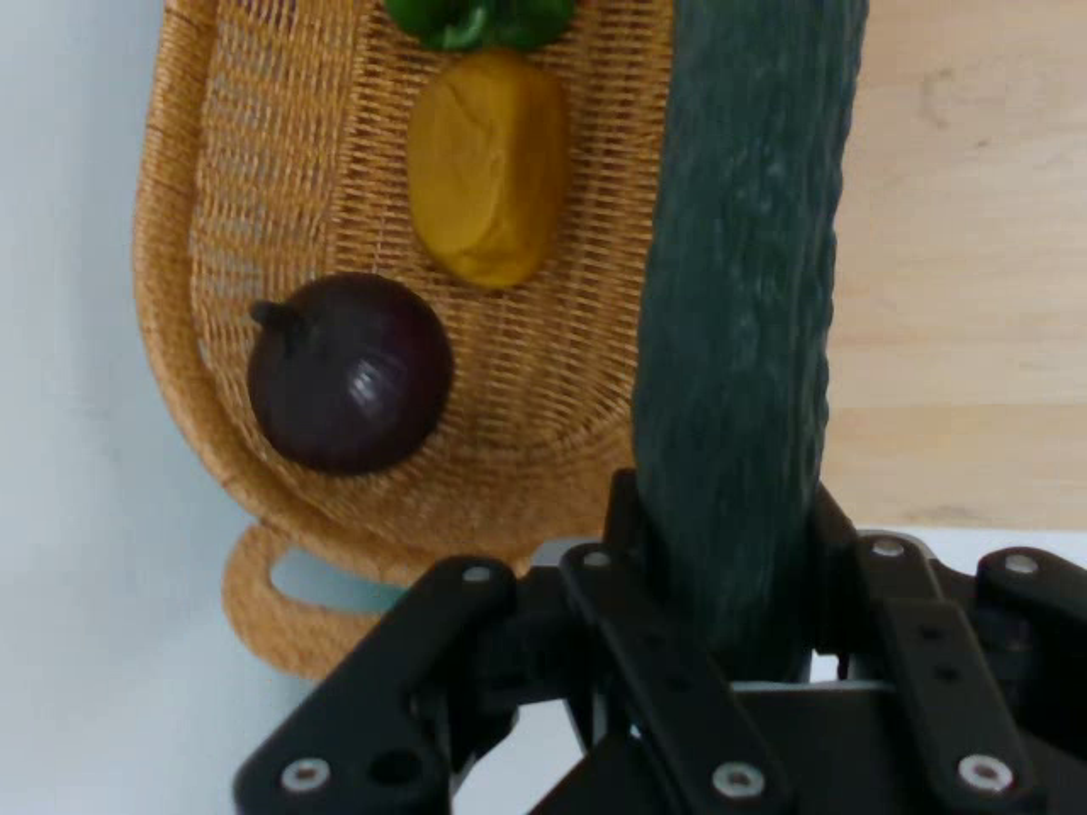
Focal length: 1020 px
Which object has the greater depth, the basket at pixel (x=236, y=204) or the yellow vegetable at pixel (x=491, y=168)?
The basket.

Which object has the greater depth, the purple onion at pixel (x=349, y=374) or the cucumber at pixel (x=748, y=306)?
The purple onion.

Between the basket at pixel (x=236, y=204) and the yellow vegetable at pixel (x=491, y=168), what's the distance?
~127 millimeters.

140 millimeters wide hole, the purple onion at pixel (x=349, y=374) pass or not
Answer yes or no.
Yes.

